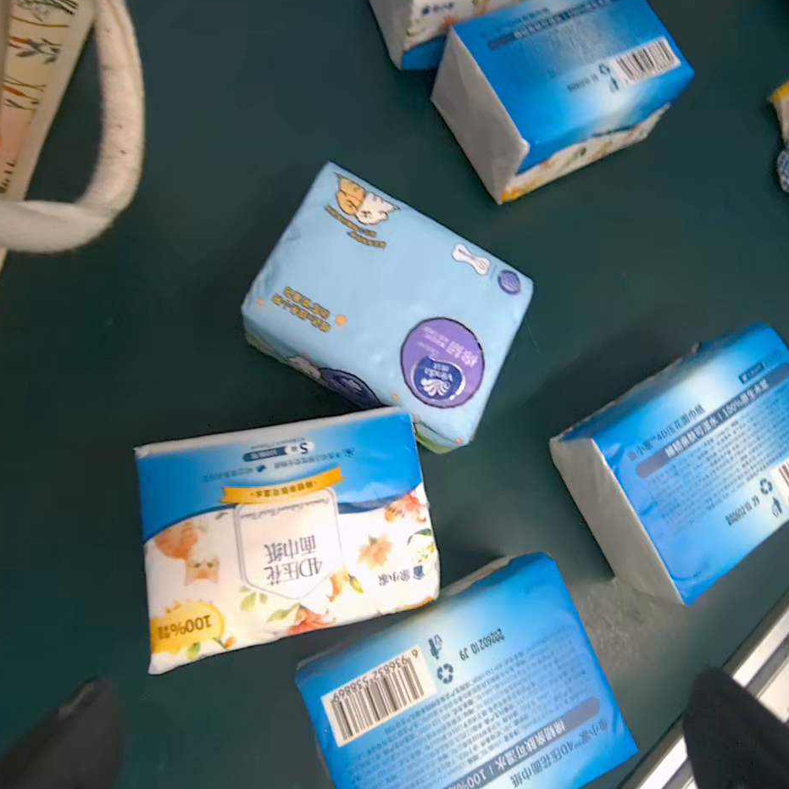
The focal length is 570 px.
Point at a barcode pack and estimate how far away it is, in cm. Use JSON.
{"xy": [465, 701], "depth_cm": 24.5}
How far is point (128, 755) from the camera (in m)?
0.276
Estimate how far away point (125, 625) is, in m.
0.289
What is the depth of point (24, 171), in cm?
33.3
